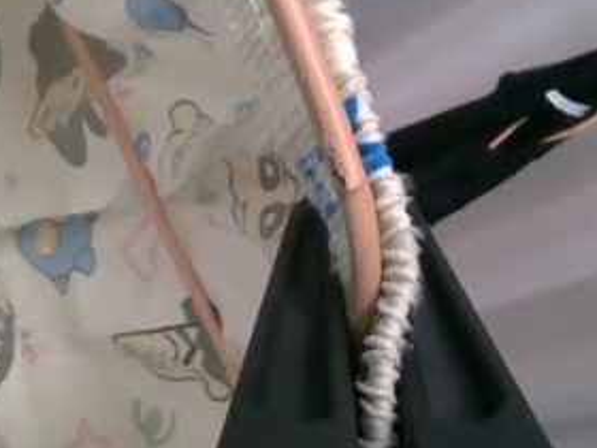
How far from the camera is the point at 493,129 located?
565mm

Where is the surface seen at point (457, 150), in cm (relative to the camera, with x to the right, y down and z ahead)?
(13.2, -6.2, 57.8)

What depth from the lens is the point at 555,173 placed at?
3.854 ft

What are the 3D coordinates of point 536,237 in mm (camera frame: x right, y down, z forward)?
(421, 24, 1226)

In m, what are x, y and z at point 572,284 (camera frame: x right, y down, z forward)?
(0.460, 0.101, 1.163)

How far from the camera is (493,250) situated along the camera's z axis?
4.222ft

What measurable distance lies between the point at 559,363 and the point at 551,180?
313 millimetres

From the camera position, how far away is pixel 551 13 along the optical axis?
3.773 ft

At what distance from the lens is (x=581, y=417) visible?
3.763 feet

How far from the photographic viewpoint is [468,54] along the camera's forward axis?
4.149 feet

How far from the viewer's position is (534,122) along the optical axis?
21.47 inches

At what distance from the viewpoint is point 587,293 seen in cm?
114.0

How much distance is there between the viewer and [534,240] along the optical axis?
1.23 meters
